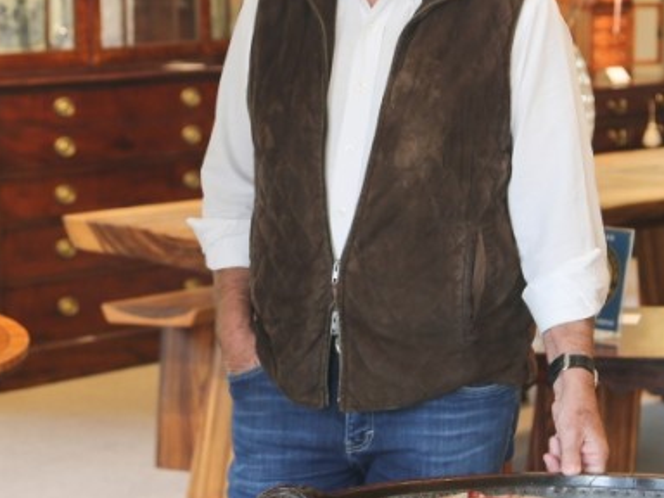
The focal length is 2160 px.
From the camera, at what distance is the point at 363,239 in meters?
2.39

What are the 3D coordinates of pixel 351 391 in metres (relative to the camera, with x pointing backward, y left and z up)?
(-2.40, -0.02, -0.16)

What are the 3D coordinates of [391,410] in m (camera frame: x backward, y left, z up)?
(-2.41, -0.07, -0.18)

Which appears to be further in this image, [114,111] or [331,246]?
[114,111]

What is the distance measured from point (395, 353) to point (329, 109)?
0.29m

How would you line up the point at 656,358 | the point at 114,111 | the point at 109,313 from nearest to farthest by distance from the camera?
the point at 656,358 < the point at 109,313 < the point at 114,111

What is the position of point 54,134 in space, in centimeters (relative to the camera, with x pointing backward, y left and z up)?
(-680, 87, 36)

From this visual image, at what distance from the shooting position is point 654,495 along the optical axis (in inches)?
77.7

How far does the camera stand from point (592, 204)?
240cm

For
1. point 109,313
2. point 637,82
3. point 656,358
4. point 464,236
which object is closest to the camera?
point 464,236

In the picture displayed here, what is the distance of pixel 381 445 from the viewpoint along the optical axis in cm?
245

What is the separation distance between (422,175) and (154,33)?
495 centimetres

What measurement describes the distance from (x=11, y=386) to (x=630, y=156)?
204cm

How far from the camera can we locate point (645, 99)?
29.0 ft

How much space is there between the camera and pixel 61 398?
260 inches

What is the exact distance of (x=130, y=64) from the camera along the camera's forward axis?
7.16m

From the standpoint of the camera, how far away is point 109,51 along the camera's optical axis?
7109 mm

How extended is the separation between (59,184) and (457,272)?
456cm

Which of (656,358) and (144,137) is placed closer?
(656,358)

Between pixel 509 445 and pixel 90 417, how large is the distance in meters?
3.94

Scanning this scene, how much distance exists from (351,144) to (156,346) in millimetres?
4835

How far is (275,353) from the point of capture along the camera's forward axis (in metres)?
2.48

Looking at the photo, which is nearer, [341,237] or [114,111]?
[341,237]
